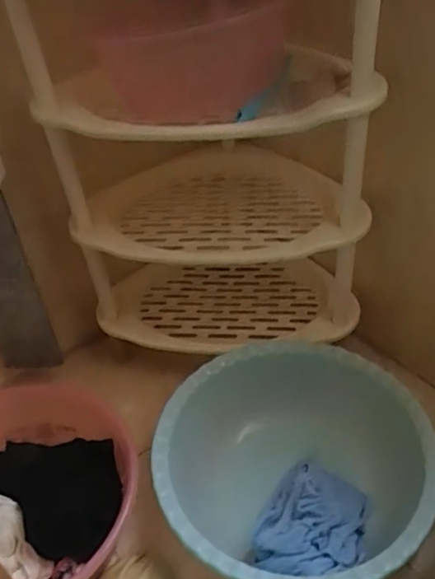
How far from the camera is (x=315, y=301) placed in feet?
3.313

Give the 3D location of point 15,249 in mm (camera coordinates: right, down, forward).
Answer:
(-298, -58, 799)

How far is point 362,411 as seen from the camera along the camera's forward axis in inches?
32.46

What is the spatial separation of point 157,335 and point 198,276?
6.83 inches

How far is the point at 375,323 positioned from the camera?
3.206 feet

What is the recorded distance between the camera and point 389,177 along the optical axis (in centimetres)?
83.2

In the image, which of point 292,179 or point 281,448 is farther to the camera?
point 292,179

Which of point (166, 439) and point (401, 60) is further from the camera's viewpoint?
point (166, 439)

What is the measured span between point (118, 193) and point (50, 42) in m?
0.273

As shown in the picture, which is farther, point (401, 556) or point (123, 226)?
point (123, 226)

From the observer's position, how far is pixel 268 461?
2.660 feet

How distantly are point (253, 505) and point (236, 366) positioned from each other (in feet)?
0.675

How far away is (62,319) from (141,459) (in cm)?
32.4

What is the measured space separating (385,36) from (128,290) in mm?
634

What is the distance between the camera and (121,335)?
3.099ft

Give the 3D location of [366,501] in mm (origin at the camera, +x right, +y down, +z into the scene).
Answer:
(216, 308, 781)

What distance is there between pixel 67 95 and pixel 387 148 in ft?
1.573

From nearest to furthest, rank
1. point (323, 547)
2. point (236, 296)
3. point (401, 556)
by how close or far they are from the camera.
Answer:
point (401, 556), point (323, 547), point (236, 296)

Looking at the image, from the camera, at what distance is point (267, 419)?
842 mm

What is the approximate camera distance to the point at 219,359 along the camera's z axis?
870 millimetres

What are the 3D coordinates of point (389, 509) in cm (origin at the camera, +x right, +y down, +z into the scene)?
(24.7, 31.6, 77.2)

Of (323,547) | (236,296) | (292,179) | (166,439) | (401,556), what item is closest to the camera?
(401,556)

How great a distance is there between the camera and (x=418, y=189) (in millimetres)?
822
